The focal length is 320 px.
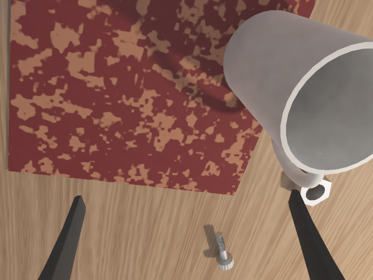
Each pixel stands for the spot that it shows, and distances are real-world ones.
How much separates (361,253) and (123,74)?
38.3 cm

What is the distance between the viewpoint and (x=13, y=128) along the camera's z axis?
24.6 centimetres

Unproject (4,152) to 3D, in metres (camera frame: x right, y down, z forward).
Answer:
(-0.147, 0.010, 0.256)

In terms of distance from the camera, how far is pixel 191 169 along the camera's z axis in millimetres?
295

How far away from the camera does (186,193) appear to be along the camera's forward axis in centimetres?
31.0

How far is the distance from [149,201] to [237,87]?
14.8 cm

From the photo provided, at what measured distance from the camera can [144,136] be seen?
26.9cm

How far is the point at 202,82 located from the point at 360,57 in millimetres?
112

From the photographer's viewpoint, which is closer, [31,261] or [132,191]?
[132,191]

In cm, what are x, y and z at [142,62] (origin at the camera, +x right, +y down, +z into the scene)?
(-3.3, -5.8, 23.8)

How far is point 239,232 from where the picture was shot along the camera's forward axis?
1.153 ft

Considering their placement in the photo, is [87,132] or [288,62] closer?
[288,62]

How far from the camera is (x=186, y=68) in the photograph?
24.6cm

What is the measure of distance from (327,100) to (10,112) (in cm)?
23.6

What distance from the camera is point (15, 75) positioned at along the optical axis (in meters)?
0.23

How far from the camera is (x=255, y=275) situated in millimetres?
395

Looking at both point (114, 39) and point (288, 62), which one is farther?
point (114, 39)
